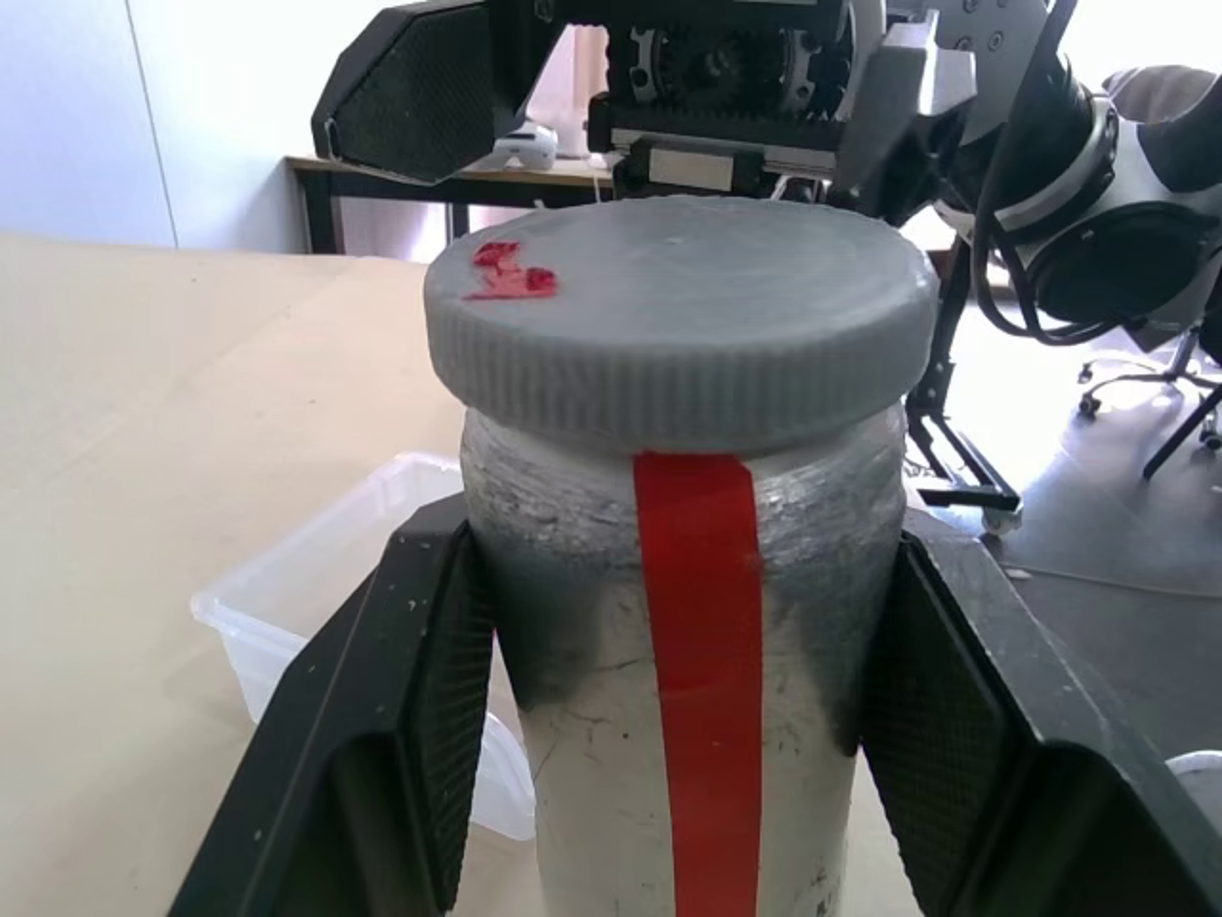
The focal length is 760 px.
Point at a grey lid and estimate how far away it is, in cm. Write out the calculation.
Position in the image: (711, 323)
Edge pixels: (428, 324), (932, 324)
Span in the image = 932 − 428 = 504 px
Real span ≈ 4.4 cm
Distance = focal length × real span / span in the image = 760 × 4.4 / 504 = 6.6 cm
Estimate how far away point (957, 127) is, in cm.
13.3
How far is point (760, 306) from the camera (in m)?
0.063
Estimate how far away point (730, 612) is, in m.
0.065
